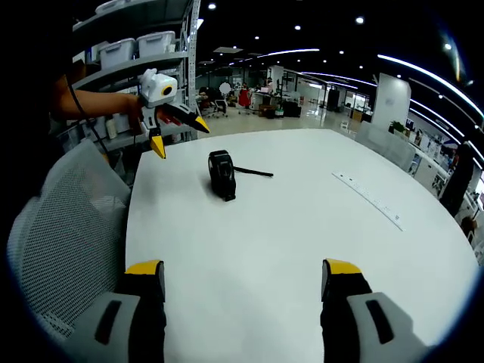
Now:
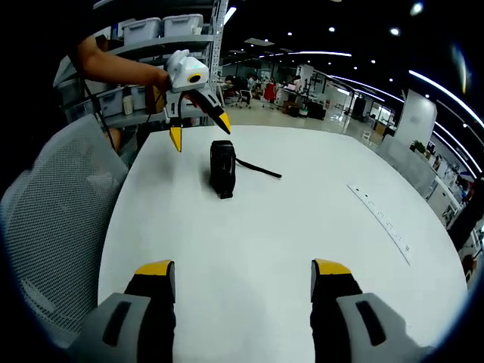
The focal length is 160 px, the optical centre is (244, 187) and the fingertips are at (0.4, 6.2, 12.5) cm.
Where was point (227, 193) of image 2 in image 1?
[231, 195]
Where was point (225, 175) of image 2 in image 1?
[227, 180]
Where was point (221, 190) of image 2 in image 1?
[225, 194]
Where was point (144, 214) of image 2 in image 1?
[157, 225]
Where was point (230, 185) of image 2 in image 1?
[232, 188]
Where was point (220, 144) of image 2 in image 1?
[217, 154]
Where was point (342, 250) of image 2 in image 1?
[339, 238]
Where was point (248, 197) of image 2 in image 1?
[248, 196]
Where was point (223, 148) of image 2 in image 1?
[221, 157]
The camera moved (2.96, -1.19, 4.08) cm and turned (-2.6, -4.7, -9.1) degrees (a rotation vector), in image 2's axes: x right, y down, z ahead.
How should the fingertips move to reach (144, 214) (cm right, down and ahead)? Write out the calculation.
Match in image 1: (157, 225)
Lens distortion: too large to triangulate
Depth ≈ 24.9 cm
Right of the camera ≈ -18.5 cm
Down from the camera ≈ 4.9 cm
Offset = (right, down, depth) - fingertips = (-18.5, 4.9, 24.9) - (0.4, 6.2, 12.5) = (-18.9, -1.3, 12.4) cm
Between the fingers? no
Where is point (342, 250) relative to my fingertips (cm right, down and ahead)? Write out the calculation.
Match in image 1: (339, 238)
Lens distortion: too large to triangulate
Depth ≈ 23.5 cm
Right of the camera ≈ 17.8 cm
Down from the camera ≈ 11.5 cm
Offset = (right, down, depth) - fingertips = (17.8, 11.5, 23.5) - (0.4, 6.2, 12.5) = (17.4, 5.3, 11.0) cm
Between the fingers? no
